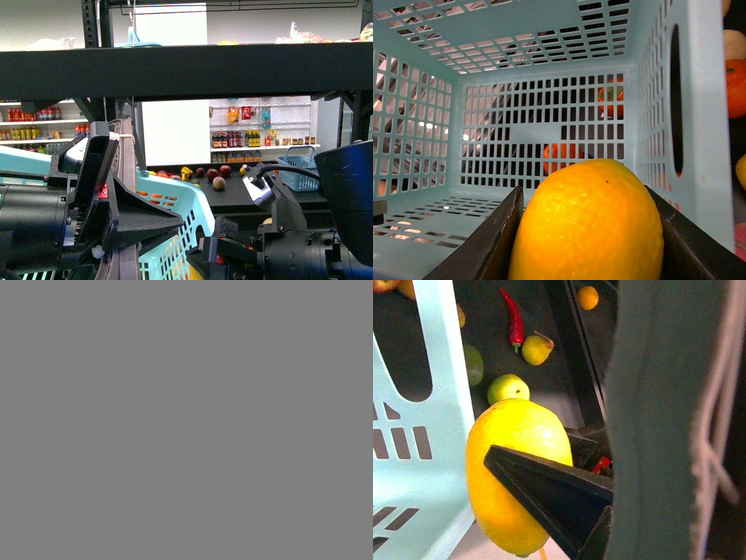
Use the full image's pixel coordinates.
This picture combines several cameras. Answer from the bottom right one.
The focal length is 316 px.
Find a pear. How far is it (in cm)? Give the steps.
Pixel: (536, 348)
Opposite edges: (529, 364), (543, 335)
Span in the image = √((543 − 529)² + (364 − 335)²) = 32 px
Real span ≈ 7.6 cm
Depth = focal length × real span / span in the image = 316 × 7.6 / 32 = 75.0 cm
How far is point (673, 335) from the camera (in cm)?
6.1
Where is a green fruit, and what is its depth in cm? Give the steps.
Pixel: (507, 388)
Opposite edges: (487, 391), (527, 386)
Span in the image = √((527 − 487)² + (391 − 386)²) = 40 px
Real span ≈ 8.3 cm
Depth = focal length × real span / span in the image = 316 × 8.3 / 40 = 65.6 cm
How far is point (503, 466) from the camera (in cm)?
12.7
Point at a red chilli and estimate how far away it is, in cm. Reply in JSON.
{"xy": [513, 317], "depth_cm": 75.4}
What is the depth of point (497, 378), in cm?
63.8
